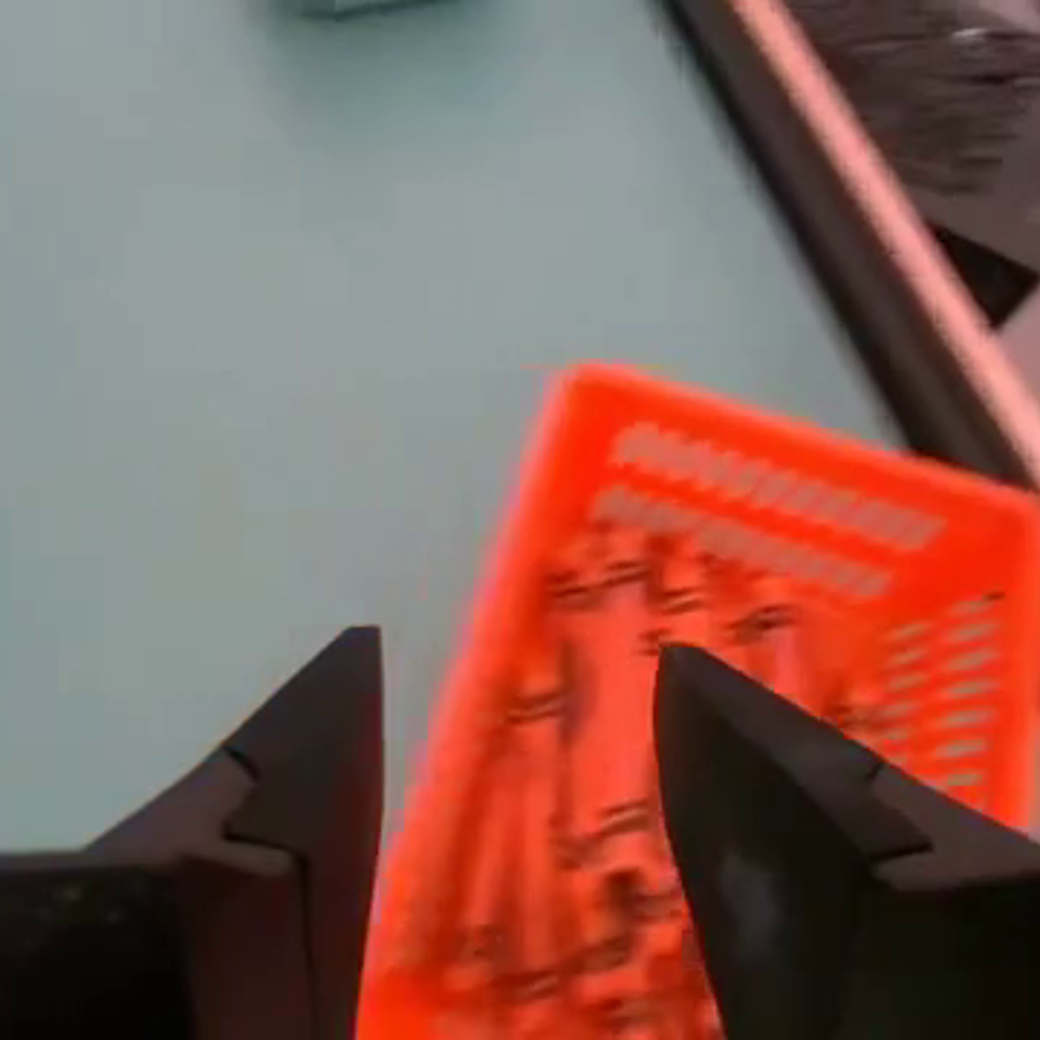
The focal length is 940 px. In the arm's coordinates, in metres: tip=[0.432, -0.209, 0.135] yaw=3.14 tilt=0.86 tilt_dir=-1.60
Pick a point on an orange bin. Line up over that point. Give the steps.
Orange bin: pixel (911, 547)
Where the gripper would land: (470, 858)
Offset right in the image ≈ 0.107 m
Offset up in the image ≈ 0.069 m
Image right, in the arm's axes = (cos(yaw), sin(yaw)) = (cos(3.14), sin(3.14)) = (-1.000, 0.002)
Image up, in the arm's axes = (-sin(yaw), cos(yaw)) = (-0.002, -1.000)
Move = offset right × image right + offset up × image up = 0.107 × (-1.000, 0.002) + 0.069 × (-0.002, -1.000) = (-0.107, -0.069) m
Target = tip + move = (0.432, -0.209) + (-0.107, -0.069) = (0.325, -0.278) m
Length of the move = √((-0.107)² + (-0.069)²) = 0.127 m
Lined up before the move (within 0.02 m)? 0.127 ≥ 0.02, so no
